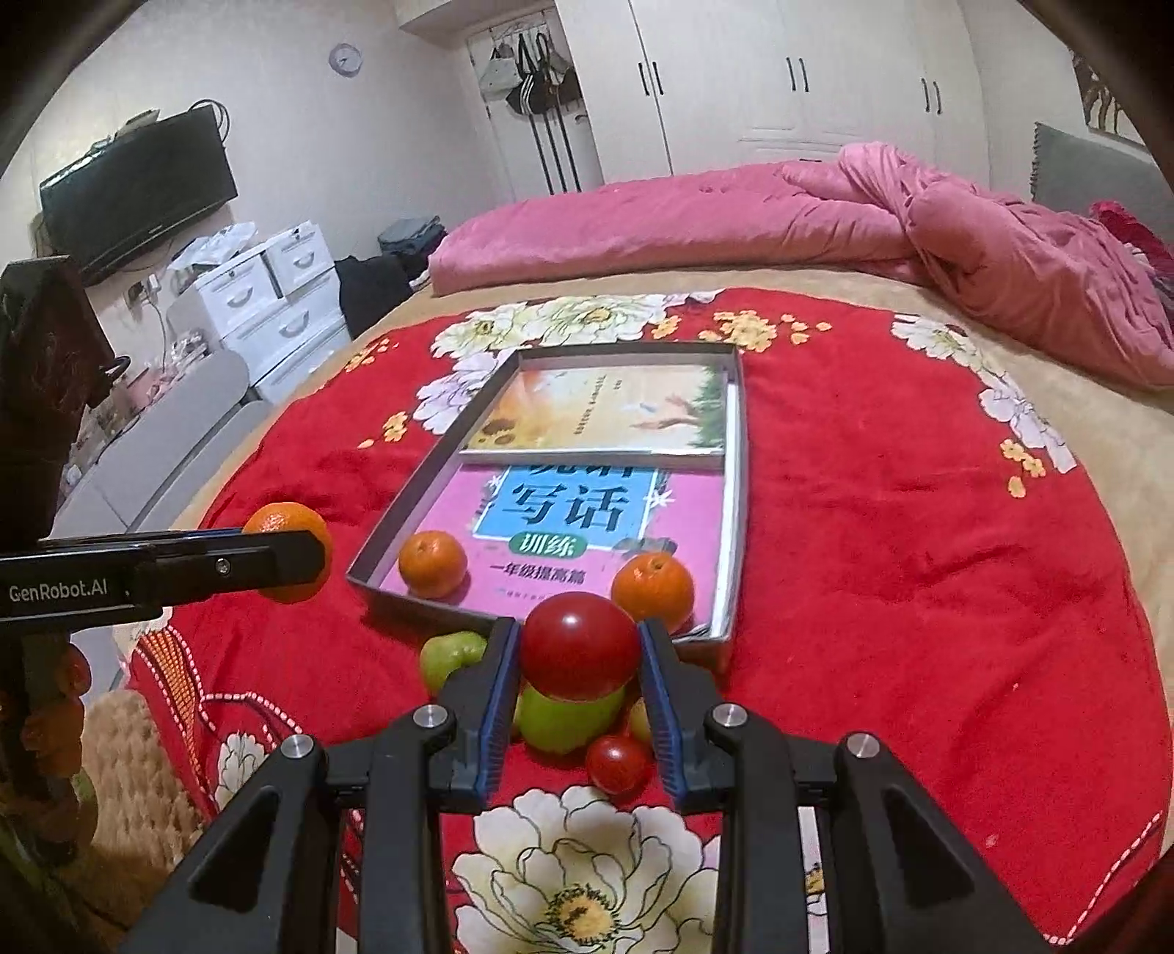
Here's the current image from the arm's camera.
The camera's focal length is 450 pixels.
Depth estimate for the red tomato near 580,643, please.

10.3 centimeters

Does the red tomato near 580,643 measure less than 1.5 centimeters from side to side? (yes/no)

no

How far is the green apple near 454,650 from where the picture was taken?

20.4 centimeters

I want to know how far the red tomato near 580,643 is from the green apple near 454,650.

12.3 centimeters

